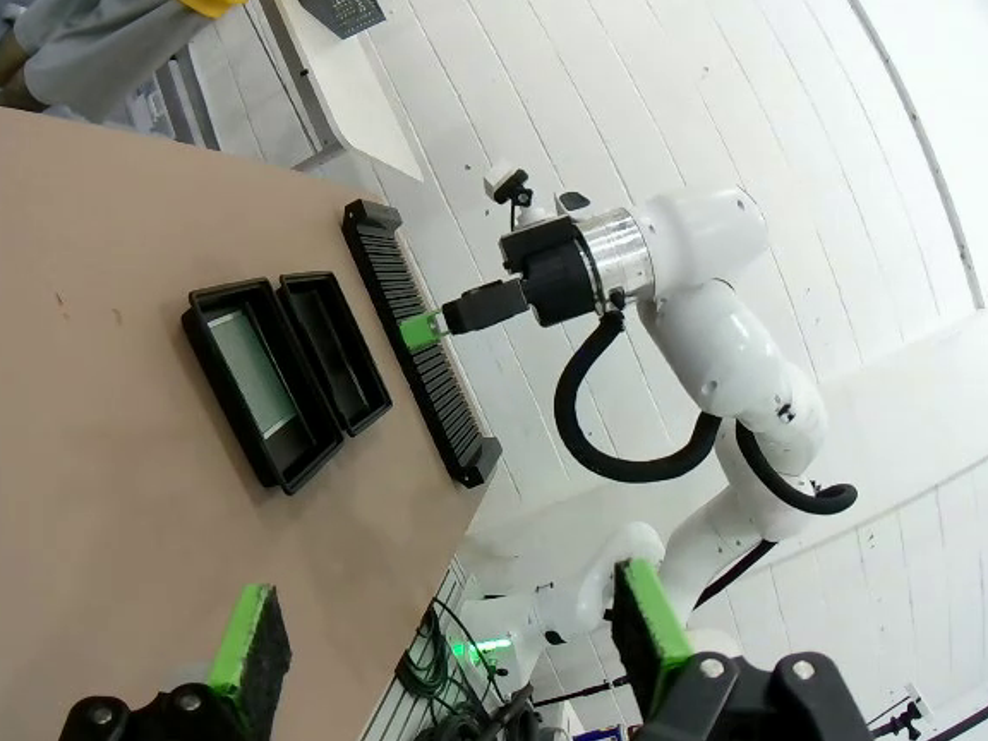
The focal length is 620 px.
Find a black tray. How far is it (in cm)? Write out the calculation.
Position in the image: (268, 391)
Edge pixels: (216, 287), (311, 475)
Span in the image = √((311 − 216)² + (475 − 287)²) = 211 px
Physical span ≈ 18.9 cm
Depth = focal length × physical span ÷ span in the image = 620 × 18.9 ÷ 211 = 55.5 cm
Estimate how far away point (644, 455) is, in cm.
211.1
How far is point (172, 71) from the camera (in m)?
2.024
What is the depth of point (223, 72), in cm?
213.4
